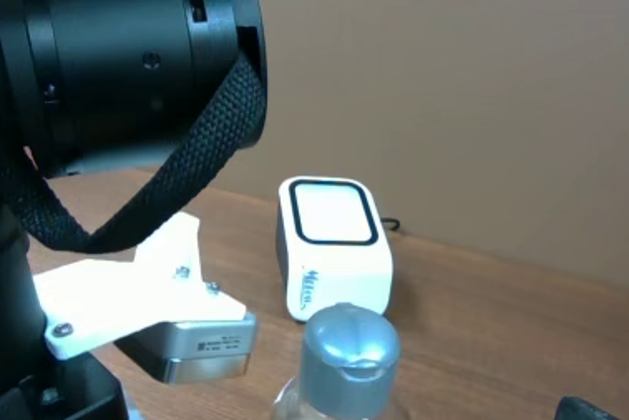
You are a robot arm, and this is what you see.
Operator: If the white box-shaped barcode scanner were perfectly sharp in this shot, would any blur on the silver cap at (352, 347) come from it being in front of the focus or behind the focus?
A. behind the focus
B. in front of the focus
Robot: B
Operator: If the white box-shaped barcode scanner were picked up and set down right beside the silver cap at (352, 347), would it have moved mostly away from the camera or toward the camera?
A. toward the camera
B. away from the camera
Robot: A
